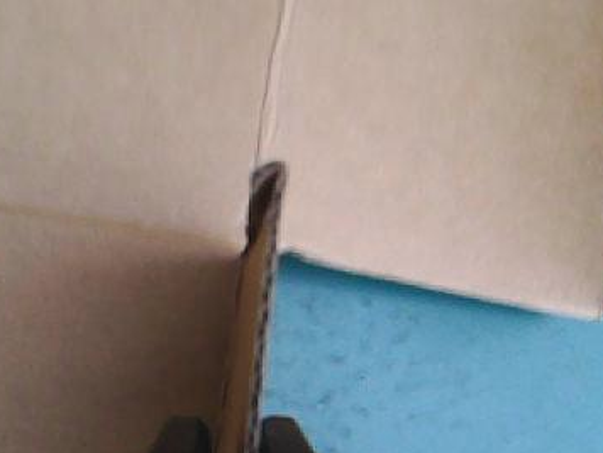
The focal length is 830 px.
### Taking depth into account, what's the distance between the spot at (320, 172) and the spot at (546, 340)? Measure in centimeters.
roughly 8.3cm

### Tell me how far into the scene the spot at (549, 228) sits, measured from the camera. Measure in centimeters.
roughly 24.8cm

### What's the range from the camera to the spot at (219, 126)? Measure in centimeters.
roughly 22.1cm

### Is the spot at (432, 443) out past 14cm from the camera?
yes

